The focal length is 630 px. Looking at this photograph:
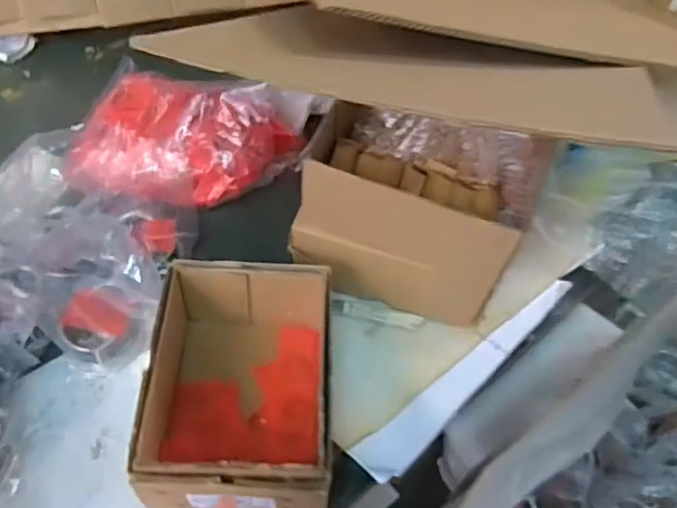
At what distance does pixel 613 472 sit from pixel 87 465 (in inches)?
21.96

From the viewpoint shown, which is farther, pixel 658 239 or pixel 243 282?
pixel 658 239

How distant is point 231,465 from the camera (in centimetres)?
46.8

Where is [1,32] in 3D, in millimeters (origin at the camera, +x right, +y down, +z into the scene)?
(-444, -291, 814)

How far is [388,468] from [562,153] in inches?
16.83

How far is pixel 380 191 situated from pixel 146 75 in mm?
360

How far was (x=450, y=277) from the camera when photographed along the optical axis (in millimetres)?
572

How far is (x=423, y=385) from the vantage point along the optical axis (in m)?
0.62

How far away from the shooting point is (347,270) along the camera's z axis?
24.09 inches

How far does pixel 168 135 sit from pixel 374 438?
38.9 cm

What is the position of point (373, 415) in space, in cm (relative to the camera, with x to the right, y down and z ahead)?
(3.3, 15.1, 59.8)

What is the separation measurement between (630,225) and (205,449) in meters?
0.51

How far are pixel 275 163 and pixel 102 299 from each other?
0.804ft

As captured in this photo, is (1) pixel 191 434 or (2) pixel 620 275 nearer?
(1) pixel 191 434

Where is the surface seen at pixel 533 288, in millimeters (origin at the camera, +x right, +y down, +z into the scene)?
(203, 35, 672)

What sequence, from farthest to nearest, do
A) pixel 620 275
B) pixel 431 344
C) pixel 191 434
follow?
pixel 620 275, pixel 431 344, pixel 191 434

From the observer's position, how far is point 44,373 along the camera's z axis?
606 mm

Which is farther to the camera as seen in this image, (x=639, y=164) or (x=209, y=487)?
(x=639, y=164)

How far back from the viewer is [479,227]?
524mm

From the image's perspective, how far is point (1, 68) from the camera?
80.7 centimetres

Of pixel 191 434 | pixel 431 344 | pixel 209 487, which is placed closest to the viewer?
pixel 209 487

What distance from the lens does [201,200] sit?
69.9 centimetres

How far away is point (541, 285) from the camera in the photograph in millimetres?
676
